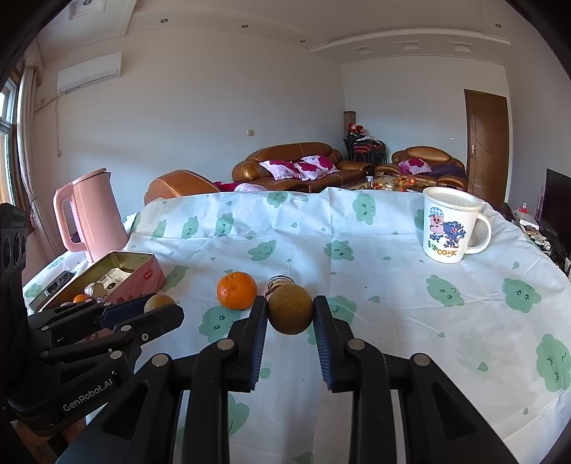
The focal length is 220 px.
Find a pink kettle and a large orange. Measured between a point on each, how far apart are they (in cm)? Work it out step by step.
Pink kettle: pixel (102, 232), depth ≈ 39.1 cm
Large orange: pixel (236, 290), depth ≈ 22.5 cm
Offset across the image ≈ 40.7 cm
Depth offset = 39.1 − 22.5 = 16.6 cm
Total distance = √(offset across the image² + depth offset²) = √(40.7² + 16.6²) = 44.0 cm
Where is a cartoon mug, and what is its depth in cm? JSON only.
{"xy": [453, 213], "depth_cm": 22.9}
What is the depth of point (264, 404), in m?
0.135
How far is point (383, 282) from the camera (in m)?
0.252
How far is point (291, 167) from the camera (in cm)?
261.0
